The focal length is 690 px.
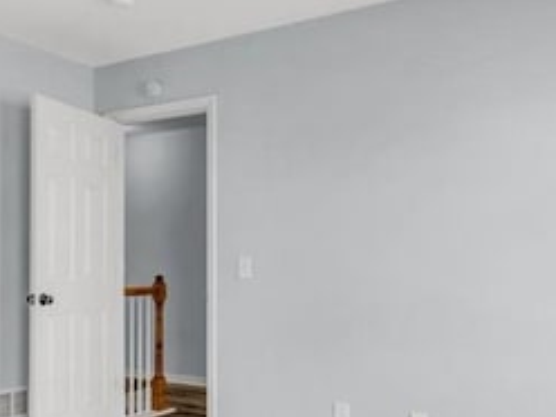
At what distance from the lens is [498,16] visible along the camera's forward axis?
11.0 feet

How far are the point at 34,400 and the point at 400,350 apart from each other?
204 centimetres

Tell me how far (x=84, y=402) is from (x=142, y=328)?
52.8 inches

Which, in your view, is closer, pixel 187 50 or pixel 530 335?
pixel 530 335

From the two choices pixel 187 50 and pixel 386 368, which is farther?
pixel 187 50

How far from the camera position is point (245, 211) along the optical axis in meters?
4.01

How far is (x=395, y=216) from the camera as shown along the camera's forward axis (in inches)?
139

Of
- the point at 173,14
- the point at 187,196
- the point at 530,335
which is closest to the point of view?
the point at 530,335

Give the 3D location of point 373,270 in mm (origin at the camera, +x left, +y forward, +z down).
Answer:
(-485, 3579, 327)

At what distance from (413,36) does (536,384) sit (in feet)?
5.81

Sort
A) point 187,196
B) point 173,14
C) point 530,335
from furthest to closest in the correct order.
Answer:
point 187,196
point 173,14
point 530,335

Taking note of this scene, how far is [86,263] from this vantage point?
430 cm

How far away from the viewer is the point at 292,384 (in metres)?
3.77

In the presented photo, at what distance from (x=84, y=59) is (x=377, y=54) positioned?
2013 mm

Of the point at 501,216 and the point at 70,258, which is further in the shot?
the point at 70,258

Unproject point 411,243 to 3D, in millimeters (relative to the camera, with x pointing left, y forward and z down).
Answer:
(-659, 3482, 183)

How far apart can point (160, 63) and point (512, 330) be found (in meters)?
2.65

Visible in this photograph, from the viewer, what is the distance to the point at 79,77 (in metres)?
4.62

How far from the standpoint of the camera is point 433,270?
11.2 ft

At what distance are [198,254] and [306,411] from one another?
9.92 ft

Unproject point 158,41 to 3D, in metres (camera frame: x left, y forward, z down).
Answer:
(0.73, 4.22, -0.99)

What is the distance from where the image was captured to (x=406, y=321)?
3.46m

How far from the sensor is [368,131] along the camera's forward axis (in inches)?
144
